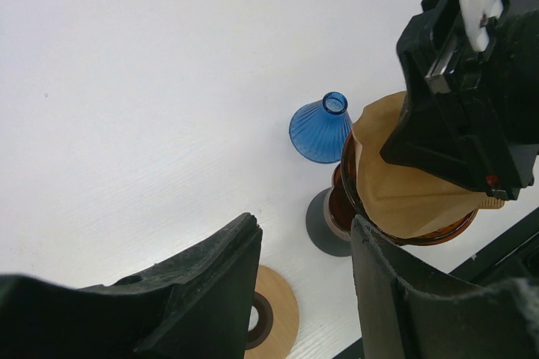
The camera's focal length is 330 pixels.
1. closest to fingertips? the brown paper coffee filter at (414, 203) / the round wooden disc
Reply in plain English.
My pick is the brown paper coffee filter.
